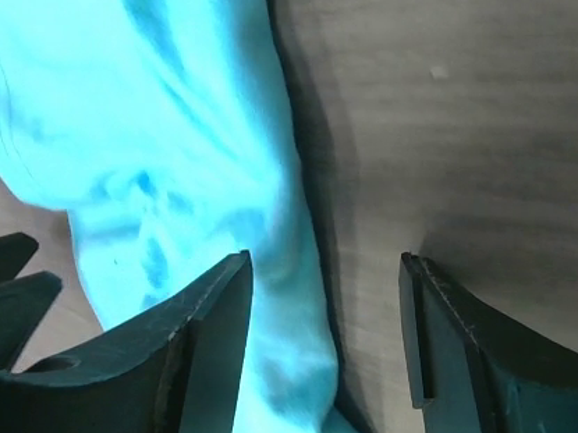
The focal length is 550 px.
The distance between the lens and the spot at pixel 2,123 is 25 cm.
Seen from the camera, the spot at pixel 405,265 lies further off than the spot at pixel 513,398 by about 8 cm.
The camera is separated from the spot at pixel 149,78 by 17 cm.
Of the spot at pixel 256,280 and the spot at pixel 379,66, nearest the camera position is the spot at pixel 379,66.
